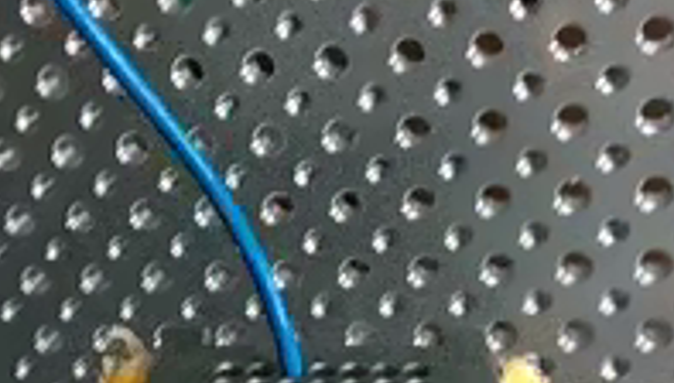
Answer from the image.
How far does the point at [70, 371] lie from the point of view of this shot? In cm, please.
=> approximately 32.0 centimeters
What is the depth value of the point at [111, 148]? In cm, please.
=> approximately 29.2 centimeters
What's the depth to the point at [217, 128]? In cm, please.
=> approximately 28.4 centimeters
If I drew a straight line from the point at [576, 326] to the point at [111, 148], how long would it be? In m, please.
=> approximately 0.140 meters
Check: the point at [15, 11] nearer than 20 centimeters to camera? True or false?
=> false
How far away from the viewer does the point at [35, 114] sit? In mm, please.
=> approximately 295 millimeters
